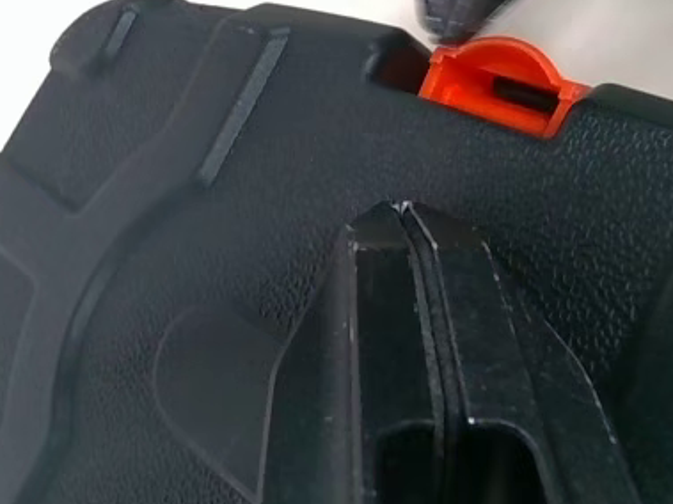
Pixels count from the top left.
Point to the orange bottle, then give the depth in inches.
I can't find the orange bottle in this picture.
Find the depth of the latch.
Close to 4.7 inches.
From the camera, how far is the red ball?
I can't find the red ball in this picture.
